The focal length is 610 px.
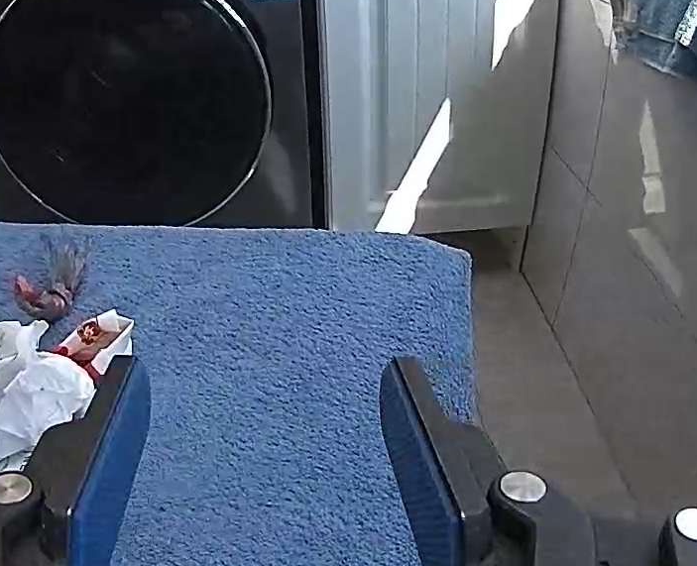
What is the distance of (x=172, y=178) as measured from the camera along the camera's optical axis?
0.958 metres

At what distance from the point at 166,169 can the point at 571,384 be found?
2.573 ft

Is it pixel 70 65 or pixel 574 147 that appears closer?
pixel 70 65

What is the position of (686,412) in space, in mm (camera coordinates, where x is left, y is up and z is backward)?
(-440, -175, -691)

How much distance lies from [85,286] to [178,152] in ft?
1.645

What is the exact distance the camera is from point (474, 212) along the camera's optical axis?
3.781 ft

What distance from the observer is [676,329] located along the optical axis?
715 millimetres

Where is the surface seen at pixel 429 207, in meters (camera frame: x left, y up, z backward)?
(-0.154, 0.139, -1.135)

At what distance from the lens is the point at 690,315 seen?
0.680 m

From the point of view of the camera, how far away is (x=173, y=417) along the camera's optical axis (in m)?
0.382

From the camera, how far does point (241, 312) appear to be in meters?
0.461

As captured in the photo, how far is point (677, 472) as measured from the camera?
0.706 metres

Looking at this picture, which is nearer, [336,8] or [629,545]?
[629,545]

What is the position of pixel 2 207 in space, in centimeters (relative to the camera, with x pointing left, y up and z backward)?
(62.3, 12.7, -97.1)

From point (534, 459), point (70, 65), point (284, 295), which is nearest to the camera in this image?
point (284, 295)

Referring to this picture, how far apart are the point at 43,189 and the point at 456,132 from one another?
72.7cm

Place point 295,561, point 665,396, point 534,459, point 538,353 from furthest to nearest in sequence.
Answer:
point 538,353
point 534,459
point 665,396
point 295,561

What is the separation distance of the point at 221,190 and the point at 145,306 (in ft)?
1.801

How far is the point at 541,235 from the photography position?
1145 millimetres

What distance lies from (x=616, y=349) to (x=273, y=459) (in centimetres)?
69.6

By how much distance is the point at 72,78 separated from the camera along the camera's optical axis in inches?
32.66

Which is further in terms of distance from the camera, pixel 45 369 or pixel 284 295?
pixel 284 295

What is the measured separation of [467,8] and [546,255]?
48.3cm
